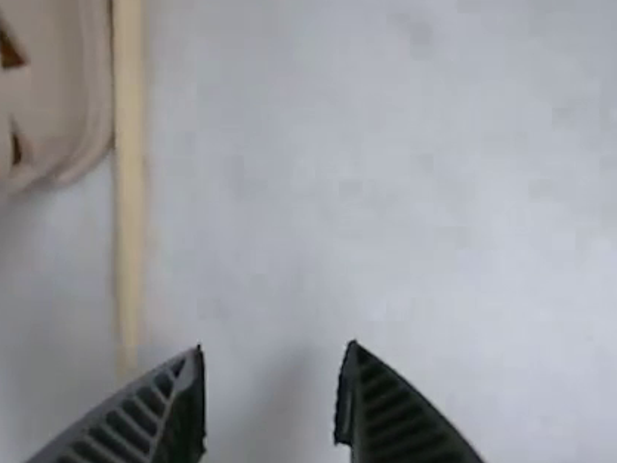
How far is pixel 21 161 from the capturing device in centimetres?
11.9

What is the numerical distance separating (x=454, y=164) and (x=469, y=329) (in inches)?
1.41

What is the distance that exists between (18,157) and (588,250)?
111 mm

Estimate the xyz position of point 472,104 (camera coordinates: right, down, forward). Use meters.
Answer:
(0.030, -0.024, 0.130)

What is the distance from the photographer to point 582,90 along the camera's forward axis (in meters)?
0.13

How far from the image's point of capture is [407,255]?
0.14 m

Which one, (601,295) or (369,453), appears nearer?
(369,453)

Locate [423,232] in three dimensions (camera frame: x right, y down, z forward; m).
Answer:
(0.023, 0.000, 0.139)

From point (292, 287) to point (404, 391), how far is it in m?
0.04

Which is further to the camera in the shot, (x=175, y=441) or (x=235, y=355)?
(x=235, y=355)

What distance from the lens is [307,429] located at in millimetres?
155

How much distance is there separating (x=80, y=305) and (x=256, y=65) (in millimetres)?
65

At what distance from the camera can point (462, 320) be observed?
146mm

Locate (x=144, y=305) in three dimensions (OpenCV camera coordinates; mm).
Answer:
(-36, 16, 145)

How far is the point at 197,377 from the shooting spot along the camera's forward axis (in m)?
0.12

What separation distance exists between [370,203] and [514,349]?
0.146 feet

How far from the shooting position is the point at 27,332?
5.81 inches

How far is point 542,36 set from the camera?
0.413ft

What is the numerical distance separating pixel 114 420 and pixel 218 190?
0.05 m

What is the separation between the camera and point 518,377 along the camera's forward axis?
15.0 cm
